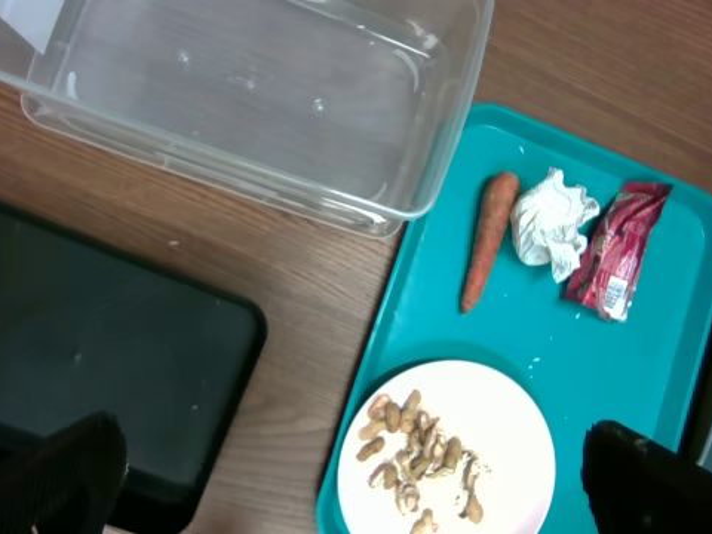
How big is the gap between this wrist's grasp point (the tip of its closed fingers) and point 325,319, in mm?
316

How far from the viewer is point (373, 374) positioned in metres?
0.412

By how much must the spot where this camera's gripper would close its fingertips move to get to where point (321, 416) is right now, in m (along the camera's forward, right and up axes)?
(0.311, -0.028, -0.092)

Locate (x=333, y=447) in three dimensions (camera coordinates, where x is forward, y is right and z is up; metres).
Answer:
(0.406, -0.019, -0.152)

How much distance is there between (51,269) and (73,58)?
169 mm

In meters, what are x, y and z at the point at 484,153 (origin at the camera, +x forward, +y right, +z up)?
(0.437, 0.116, 0.103)

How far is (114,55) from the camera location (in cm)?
39.0

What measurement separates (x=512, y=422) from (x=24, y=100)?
0.480 m

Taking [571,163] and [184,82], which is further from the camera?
[571,163]

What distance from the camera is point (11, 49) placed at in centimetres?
32.8

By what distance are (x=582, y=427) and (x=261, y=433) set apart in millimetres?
288

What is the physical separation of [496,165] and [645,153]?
159mm

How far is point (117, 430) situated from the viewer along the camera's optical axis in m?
0.095

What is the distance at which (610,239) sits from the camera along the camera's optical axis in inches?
16.64

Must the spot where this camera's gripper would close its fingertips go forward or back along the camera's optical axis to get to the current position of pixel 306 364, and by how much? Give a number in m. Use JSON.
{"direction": "forward", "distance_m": 0.311}

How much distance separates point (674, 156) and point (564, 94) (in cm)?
12.9

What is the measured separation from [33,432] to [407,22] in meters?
0.451

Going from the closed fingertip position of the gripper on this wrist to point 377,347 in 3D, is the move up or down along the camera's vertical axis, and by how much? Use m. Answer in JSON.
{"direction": "down", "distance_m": 0.035}

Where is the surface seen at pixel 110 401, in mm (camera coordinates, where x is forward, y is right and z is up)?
(379, -194, -106)

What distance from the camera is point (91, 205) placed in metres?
0.386

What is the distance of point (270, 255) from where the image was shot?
40.6 centimetres

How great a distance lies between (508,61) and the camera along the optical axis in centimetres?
44.9

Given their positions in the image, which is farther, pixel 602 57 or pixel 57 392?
pixel 602 57

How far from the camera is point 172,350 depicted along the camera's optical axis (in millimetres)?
388

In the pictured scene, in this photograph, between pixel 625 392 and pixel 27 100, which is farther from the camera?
pixel 625 392
